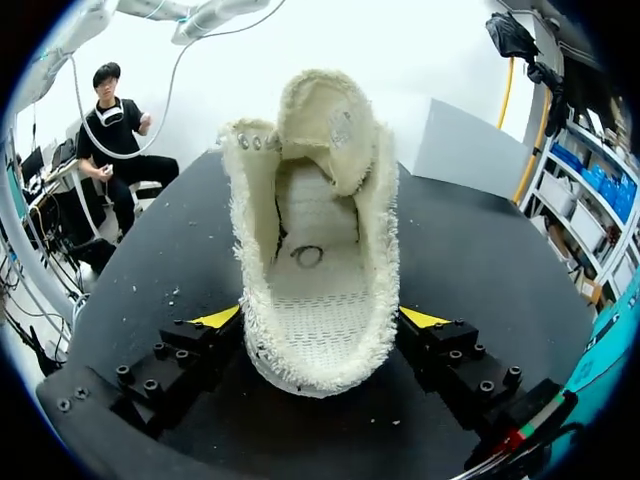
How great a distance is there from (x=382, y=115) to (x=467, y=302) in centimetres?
48.7

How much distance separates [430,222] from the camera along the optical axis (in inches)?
8.65

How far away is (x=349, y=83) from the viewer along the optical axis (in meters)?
0.10

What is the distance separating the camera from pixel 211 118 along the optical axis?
126.6cm

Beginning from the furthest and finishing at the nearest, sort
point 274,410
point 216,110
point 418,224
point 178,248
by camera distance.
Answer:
point 216,110
point 418,224
point 178,248
point 274,410

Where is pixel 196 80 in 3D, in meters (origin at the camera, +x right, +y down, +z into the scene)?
(-0.921, -1.163, 1.030)

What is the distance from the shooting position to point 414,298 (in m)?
0.14

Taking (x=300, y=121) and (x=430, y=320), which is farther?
(x=300, y=121)

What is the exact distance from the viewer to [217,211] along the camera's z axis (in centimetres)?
19.8

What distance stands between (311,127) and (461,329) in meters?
0.16

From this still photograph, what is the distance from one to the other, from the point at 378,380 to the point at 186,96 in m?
1.87

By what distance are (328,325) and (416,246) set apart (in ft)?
0.41

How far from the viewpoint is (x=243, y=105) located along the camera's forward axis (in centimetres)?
123.3

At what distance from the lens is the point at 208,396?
7.7 cm

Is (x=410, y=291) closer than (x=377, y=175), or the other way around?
(x=377, y=175)

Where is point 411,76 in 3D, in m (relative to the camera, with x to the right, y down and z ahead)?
(0.608, -1.080, 1.012)

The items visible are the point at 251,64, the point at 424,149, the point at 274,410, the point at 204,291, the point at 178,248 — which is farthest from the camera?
the point at 251,64

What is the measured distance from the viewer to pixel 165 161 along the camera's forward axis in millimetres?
964

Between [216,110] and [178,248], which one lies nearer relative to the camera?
[178,248]

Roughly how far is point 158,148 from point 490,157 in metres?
2.17

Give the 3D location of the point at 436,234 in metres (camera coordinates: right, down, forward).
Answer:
(0.124, -0.003, 0.203)

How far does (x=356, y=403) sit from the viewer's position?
0.278 ft

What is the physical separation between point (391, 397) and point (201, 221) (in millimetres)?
211
